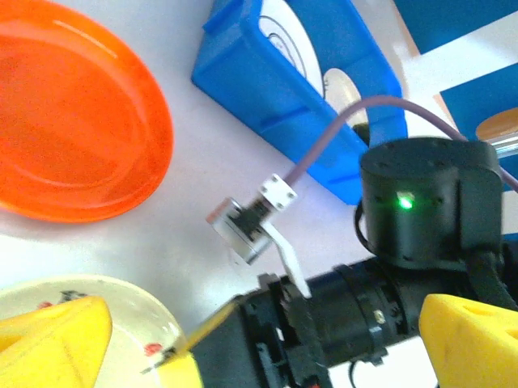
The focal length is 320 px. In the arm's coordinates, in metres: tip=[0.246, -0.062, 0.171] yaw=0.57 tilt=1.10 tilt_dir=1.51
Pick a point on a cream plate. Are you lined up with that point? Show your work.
Cream plate: at (146, 335)
Where the gripper would land if it went straight down: (65, 311)
Error right in the image ≈ 0.042 m
Error up in the image ≈ -0.014 m
Image right, in the arm's axes = (cos(yaw), sin(yaw)) = (cos(0.57), sin(0.57)) = (0.842, 0.540)
Image up, in the arm's axes = (-sin(yaw), cos(yaw)) = (-0.540, 0.842)
Move = error right * image right + error up * image up = 0.042 * (0.842, 0.540) + (-0.014) * (-0.540, 0.842) = (0.043, 0.011) m
Target = tip + move = (0.246, -0.062) + (0.043, 0.011) = (0.289, -0.051) m
Length of the move = sqrt(0.043^2 + 0.011^2) = 0.044 m
Lined up (within 0.02 m)? 0.044 >= 0.02, so no
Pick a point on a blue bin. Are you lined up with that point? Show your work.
Blue bin: at (239, 69)
Where the gripper would land if it went straight down: (65, 311)
Error right in the image ≈ 0.084 m
Error up in the image ≈ 0.203 m
Image right, in the arm's axes = (cos(yaw), sin(yaw)) = (cos(0.57), sin(0.57)) = (0.842, 0.540)
Image up, in the arm's axes = (-sin(yaw), cos(yaw)) = (-0.540, 0.842)
Move = error right * image right + error up * image up = 0.084 * (0.842, 0.540) + 0.203 * (-0.540, 0.842) = (-0.039, 0.216) m
Target = tip + move = (0.246, -0.062) + (-0.039, 0.216) = (0.207, 0.154) m
Length of the move = sqrt((-0.039)^2 + 0.216^2) = 0.219 m
Lined up (within 0.02 m)? 0.219 >= 0.02, so no
